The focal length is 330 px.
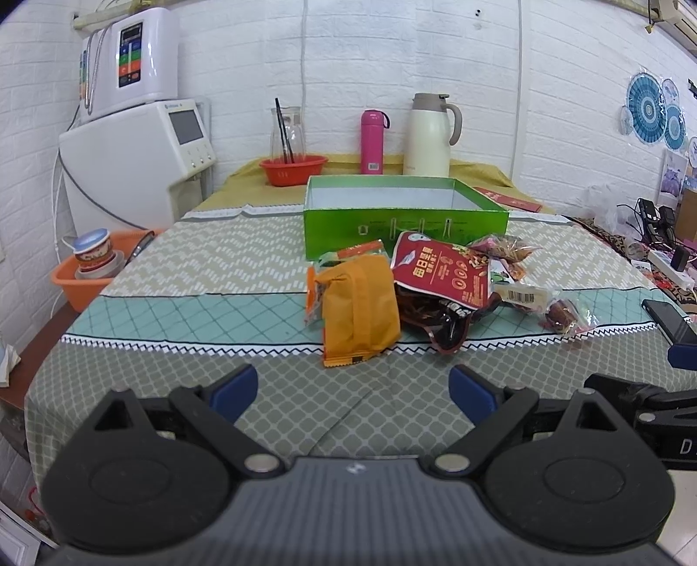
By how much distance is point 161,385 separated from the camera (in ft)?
0.718

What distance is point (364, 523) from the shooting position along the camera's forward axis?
0.043 metres

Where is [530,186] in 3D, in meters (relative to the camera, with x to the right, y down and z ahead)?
(0.577, -0.349, 0.949)

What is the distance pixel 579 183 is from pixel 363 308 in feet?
3.692

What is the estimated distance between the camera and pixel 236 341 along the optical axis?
0.900 ft

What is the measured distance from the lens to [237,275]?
37.7 cm

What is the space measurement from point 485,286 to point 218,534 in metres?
0.313

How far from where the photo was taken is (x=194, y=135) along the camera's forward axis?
0.732 m

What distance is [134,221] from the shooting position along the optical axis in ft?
2.339

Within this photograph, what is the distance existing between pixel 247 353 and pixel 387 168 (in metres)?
0.785

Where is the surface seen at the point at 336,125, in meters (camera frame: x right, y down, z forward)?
(-0.067, -0.471, 0.849)

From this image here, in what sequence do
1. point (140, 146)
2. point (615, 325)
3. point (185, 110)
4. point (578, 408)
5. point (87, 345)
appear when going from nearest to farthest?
point (578, 408) → point (87, 345) → point (615, 325) → point (140, 146) → point (185, 110)

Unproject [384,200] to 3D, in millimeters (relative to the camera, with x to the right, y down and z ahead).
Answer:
(45, -163, 582)

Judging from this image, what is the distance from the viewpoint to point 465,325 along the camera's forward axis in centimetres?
26.2

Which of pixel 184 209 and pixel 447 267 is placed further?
pixel 184 209

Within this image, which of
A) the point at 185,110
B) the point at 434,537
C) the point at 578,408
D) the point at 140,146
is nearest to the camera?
the point at 434,537

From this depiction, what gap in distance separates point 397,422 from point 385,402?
19 millimetres

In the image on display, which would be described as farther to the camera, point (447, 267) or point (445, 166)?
point (445, 166)

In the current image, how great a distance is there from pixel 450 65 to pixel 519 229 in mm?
588

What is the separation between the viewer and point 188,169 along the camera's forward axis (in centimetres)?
68.9

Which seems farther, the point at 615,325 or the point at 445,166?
the point at 445,166

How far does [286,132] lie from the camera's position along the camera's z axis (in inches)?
28.94

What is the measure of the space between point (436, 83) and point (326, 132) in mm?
357
